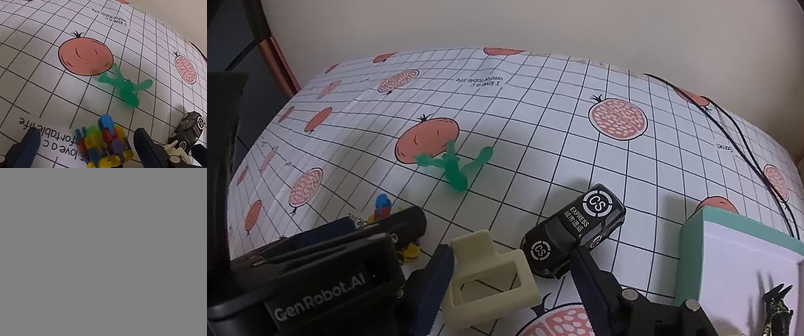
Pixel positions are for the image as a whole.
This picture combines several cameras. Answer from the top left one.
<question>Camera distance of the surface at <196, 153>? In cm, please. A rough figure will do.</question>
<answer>14 centimeters.</answer>
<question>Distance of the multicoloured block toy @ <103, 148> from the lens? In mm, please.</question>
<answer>104 millimeters.</answer>
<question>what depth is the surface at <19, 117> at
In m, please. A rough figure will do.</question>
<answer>0.11 meters.</answer>
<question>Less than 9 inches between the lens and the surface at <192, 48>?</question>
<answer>No.</answer>
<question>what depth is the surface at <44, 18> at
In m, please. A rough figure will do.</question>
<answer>0.19 meters.</answer>
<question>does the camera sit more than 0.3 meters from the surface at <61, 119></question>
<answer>No.</answer>
